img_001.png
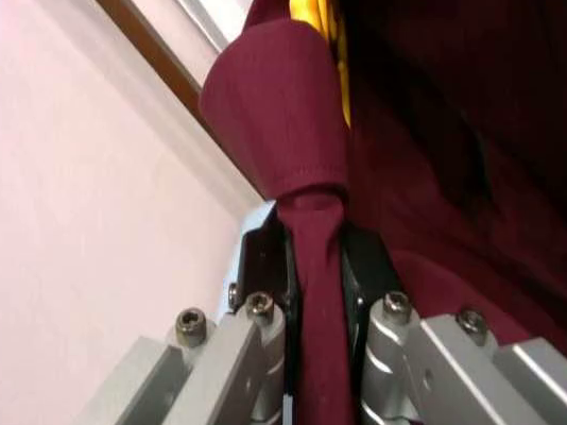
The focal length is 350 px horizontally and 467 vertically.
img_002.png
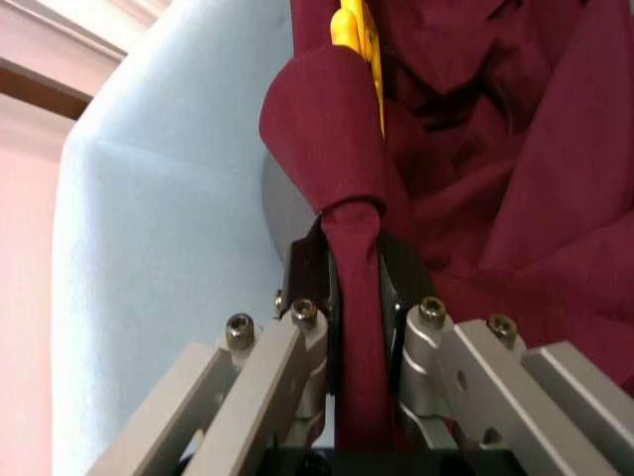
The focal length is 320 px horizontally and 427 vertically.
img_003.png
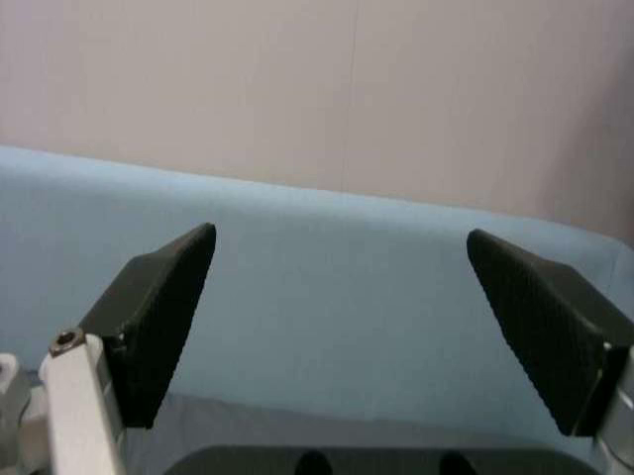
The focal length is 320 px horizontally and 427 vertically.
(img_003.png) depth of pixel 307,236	0.68 metres.
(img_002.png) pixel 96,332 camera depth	0.39 metres.
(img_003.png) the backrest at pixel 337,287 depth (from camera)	0.70 metres.
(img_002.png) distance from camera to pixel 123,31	0.86 metres.
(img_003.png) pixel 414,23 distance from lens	0.73 metres.
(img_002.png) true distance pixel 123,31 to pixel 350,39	0.97 metres.
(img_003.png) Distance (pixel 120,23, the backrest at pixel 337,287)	0.69 metres.
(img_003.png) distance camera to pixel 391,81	0.76 metres.
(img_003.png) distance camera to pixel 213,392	0.76 metres.
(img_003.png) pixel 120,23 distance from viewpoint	0.75 metres.
